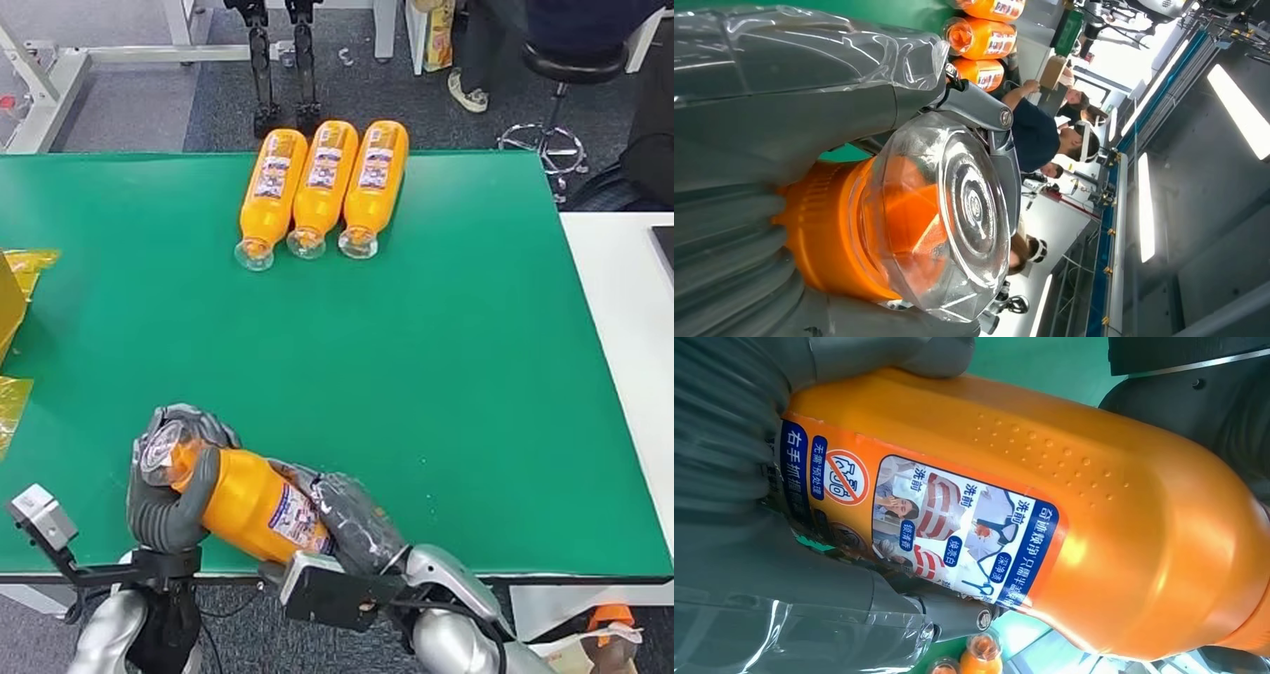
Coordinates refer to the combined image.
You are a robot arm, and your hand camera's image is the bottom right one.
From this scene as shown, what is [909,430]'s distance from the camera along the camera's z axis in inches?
3.61

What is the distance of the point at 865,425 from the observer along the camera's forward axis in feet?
0.30

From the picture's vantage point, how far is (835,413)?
9.4 cm

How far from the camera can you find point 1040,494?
3.43 inches

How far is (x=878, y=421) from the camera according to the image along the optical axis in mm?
93

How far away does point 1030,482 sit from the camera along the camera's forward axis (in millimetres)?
87

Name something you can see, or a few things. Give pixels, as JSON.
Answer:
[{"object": "bottle", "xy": [1095, 527]}]

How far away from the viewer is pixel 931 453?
9.1 centimetres
